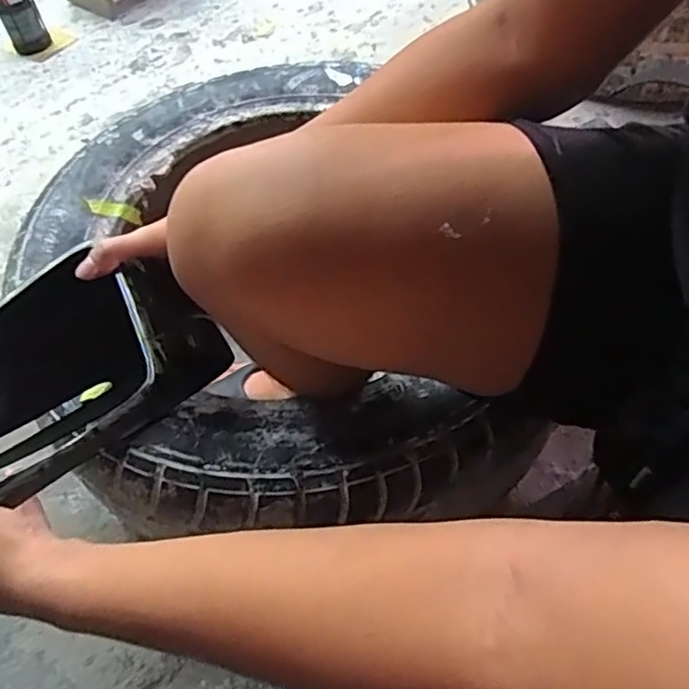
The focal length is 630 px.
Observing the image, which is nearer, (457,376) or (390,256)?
(390,256)

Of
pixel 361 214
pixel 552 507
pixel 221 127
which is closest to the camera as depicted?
pixel 361 214

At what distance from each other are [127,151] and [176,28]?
77.2 centimetres

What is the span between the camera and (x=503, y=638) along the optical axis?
22.3 centimetres

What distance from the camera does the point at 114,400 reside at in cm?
50.4

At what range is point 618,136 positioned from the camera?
37.2 centimetres

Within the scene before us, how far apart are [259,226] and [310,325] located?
63 millimetres

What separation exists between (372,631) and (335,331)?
141 mm

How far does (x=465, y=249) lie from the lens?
1.020ft

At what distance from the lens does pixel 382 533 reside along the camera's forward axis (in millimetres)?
287

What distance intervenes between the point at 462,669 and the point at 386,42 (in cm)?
124.5

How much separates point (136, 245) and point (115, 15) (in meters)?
1.250

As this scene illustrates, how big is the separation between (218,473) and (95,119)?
92.7 cm

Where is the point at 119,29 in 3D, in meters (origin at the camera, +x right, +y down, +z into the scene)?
(-0.508, -0.712, 1.333)

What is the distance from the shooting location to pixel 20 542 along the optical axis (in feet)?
1.105

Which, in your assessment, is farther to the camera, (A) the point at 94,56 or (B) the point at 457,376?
(A) the point at 94,56

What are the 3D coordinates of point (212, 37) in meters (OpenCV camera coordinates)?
(-0.287, -0.666, 1.290)

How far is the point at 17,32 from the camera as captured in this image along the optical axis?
4.075ft

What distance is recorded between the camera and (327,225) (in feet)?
0.946

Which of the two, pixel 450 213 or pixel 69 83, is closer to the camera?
pixel 450 213

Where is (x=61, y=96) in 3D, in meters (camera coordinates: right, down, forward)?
(-0.570, -0.500, 1.196)

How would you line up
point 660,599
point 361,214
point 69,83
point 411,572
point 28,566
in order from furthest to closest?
point 69,83 > point 28,566 > point 361,214 > point 411,572 > point 660,599

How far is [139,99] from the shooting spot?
118.4cm
